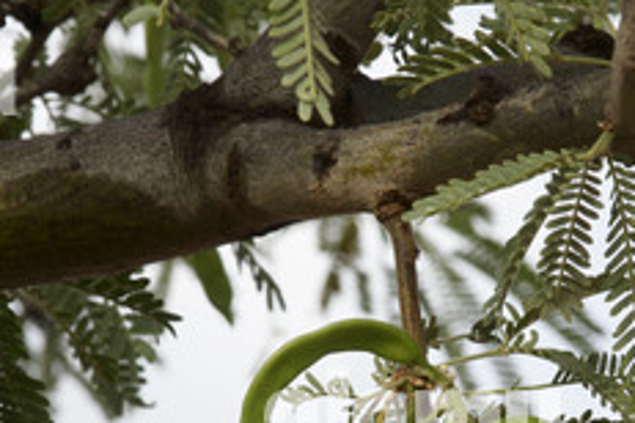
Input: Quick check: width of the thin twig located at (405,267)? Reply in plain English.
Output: I'd put it at 8 millimeters.
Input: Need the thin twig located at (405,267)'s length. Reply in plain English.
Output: About 59 millimeters, I think.
